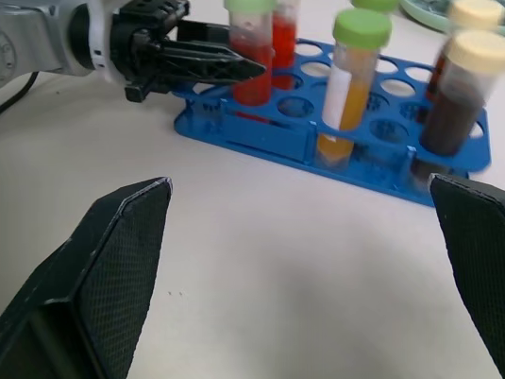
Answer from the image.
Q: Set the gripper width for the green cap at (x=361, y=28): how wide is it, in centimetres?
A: Side to side, the width of the green cap at (x=361, y=28) is about 3.3 centimetres.
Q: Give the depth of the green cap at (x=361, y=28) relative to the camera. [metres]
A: In camera coordinates, the green cap at (x=361, y=28) has a depth of 0.214 metres.
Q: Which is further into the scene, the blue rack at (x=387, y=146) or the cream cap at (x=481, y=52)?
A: Of the blue rack at (x=387, y=146) and the cream cap at (x=481, y=52), the camera is farther from the blue rack.
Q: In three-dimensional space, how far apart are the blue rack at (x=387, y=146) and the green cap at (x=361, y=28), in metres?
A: The estimated distance from the green cap at (x=361, y=28) to the blue rack at (x=387, y=146) is 0.080 metres.
